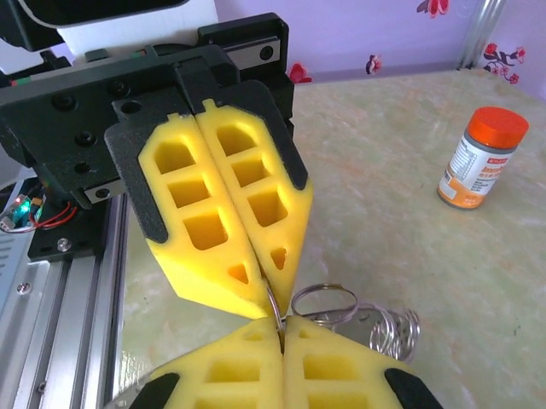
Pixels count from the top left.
In this wrist-cam shot, is the bottle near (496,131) right of the fingers? Reply YES or NO.
YES
Ignoring left-right and up-down, how far ahead of the fingers along the gripper's pointing direction is the bottle? Give it in cm.
25.3 centimeters
